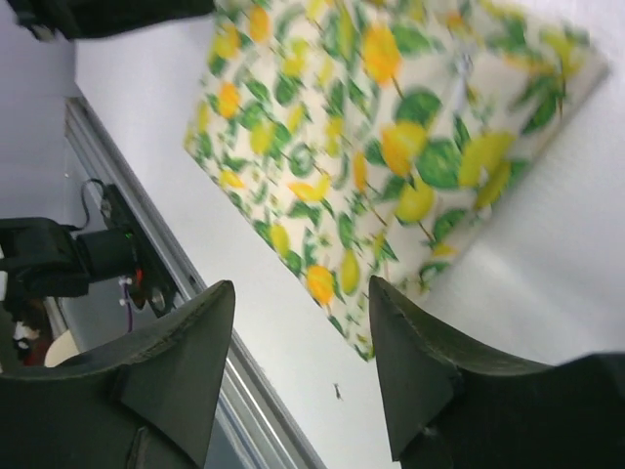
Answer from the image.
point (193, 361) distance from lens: 3.9 inches
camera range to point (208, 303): 4.5 inches
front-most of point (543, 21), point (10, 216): Point (543, 21)
